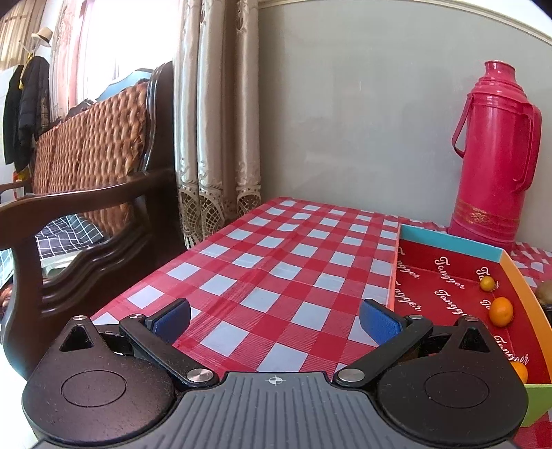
Can you tell if the spot at column 166, row 375 is more than 2.8 cm away from the camera?
A. Yes
B. No
A
So which is further, the spot at column 90, row 75 or the spot at column 486, row 264?
A. the spot at column 90, row 75
B. the spot at column 486, row 264
A
Distance of the spot at column 141, row 288 from the lens?
A. 26.8 cm
B. 54.9 cm
A
distance camera the spot at column 135, row 281
A. 59.7 cm
B. 130.0 cm
A
Find the depth of the spot at column 273, row 156.
A. 63.2 cm
B. 32.3 cm
A
Please verify whether the lens is less than 90 cm from the spot at column 294, row 60.
A. No
B. Yes
B
how far between the spot at column 90, row 75 and the spot at column 294, row 60
A. 136.6 cm
B. 275.3 cm
A
